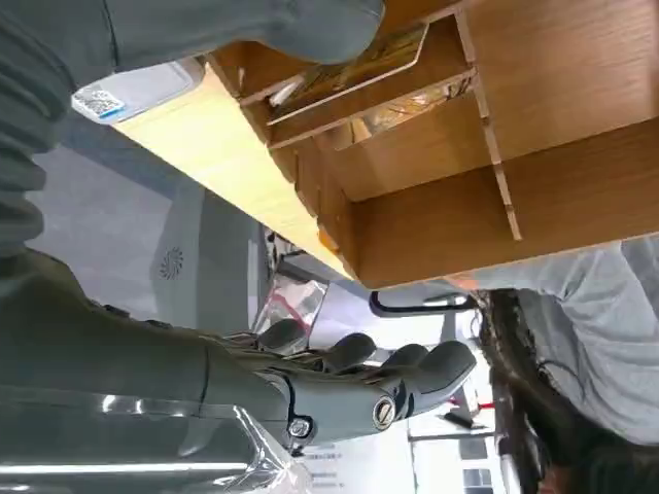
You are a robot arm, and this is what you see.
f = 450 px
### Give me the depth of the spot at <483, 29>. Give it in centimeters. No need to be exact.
20 cm

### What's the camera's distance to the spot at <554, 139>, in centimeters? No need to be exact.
25 cm

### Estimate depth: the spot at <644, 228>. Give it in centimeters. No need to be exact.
22 cm

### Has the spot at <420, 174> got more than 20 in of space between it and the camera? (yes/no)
No

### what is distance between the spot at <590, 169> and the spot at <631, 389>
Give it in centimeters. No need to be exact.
45 cm

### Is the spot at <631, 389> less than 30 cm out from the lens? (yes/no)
No

